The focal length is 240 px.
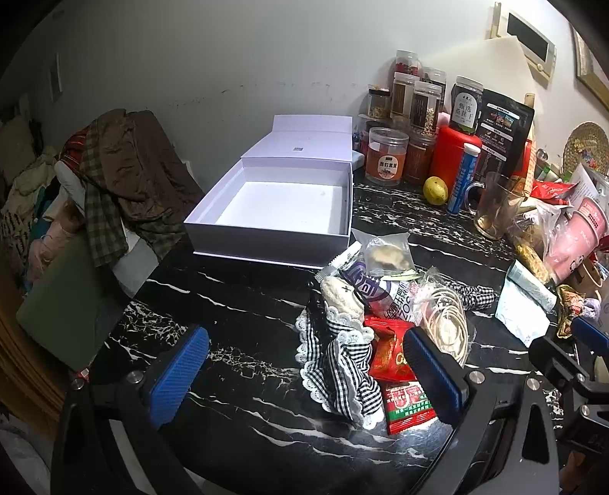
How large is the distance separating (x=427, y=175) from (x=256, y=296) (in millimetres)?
448

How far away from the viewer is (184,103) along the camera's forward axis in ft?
2.23

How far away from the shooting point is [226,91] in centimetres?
62.9

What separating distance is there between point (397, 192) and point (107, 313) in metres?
1.06

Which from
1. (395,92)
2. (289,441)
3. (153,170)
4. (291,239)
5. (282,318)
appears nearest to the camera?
(289,441)

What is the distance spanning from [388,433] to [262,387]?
129 millimetres

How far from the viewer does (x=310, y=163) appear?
43.6 centimetres

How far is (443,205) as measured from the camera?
1.398 ft

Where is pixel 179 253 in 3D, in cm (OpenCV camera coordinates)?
(-19.5, 0.8, 33.2)

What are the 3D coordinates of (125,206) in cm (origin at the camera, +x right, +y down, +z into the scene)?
(-57.5, -13.9, 59.1)

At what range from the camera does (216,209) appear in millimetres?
375

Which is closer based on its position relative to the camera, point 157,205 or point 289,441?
point 289,441

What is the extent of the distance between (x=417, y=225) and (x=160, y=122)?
39.68 inches

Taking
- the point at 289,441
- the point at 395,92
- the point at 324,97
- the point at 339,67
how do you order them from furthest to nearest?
the point at 324,97 > the point at 339,67 > the point at 395,92 > the point at 289,441

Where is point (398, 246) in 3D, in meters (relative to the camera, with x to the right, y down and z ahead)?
(0.120, -0.002, 0.286)

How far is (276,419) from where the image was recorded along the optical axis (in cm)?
17.1

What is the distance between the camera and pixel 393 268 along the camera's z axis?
292 millimetres

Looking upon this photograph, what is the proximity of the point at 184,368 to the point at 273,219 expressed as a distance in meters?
0.32

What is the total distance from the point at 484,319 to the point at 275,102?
0.75 m

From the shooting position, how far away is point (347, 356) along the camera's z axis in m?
0.17

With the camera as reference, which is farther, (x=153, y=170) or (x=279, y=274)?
(x=153, y=170)

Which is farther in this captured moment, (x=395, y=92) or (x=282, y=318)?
(x=395, y=92)

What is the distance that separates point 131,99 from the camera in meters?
0.68
